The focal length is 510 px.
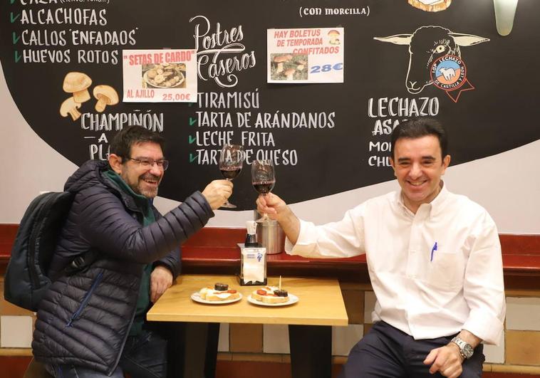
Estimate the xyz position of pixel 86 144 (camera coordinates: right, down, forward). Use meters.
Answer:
(-1.03, -0.25, 2.87)

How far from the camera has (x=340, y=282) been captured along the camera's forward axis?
2.67 m

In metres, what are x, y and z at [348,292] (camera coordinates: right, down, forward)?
(0.41, 0.55, 2.69)

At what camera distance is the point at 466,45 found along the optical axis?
8.70 ft

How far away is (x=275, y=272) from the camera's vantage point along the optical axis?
2580 millimetres

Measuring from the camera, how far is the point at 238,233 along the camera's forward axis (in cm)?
284

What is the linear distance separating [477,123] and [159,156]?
5.35 ft

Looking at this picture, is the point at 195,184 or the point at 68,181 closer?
the point at 68,181

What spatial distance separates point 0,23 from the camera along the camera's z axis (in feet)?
9.37

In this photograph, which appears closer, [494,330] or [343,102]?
[494,330]

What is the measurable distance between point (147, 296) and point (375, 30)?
5.77ft

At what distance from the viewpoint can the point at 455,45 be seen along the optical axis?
265cm

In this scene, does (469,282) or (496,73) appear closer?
(469,282)

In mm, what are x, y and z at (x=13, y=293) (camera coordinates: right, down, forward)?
(-1077, 439, 2150)

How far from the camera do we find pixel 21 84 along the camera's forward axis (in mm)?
2869

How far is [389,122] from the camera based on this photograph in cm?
273

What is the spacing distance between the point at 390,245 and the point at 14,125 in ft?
7.10

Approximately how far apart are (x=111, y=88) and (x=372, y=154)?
147 centimetres

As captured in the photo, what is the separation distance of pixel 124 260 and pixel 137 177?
0.39 m

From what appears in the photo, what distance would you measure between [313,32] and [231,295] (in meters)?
1.45

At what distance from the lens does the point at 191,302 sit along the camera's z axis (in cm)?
213
